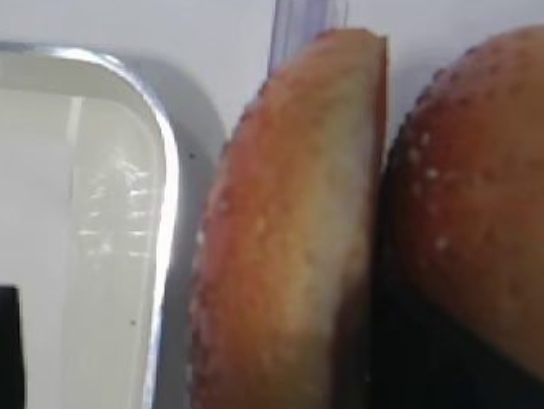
Report the point-to-point distance between the spot at <126, 338> and the tray-side bun at <298, 315>. Tell me briefly.
Somewhere around 130 millimeters.
So how far is the spot at <453, 390> from the spot at <166, 28>? Tell me briefly.
About 150 millimeters, straight-line.
How far off is the tray-side bun at <298, 315> from whoever took this picture? Tell me briefly.
100 millimeters.
Measure the straight-line distance from the spot at <539, 383> to the spot at <64, 137>. Tell me briefly.
It's about 159 millimeters.
Checking: how far is the spot at <166, 28> from my camera right now? Tell me briefly.
I'd say 216 millimeters.
quick q: the spot at <383, 341> under 70 millimeters from the cam? (yes/no)
No.
What's the distance to the spot at <64, 137> from the camera position? Tell me briefly.
That's 219 millimeters.
How far into the scene is the spot at <140, 222>, counting from the camera? Tell me briefly.
I'd say 218 millimeters.
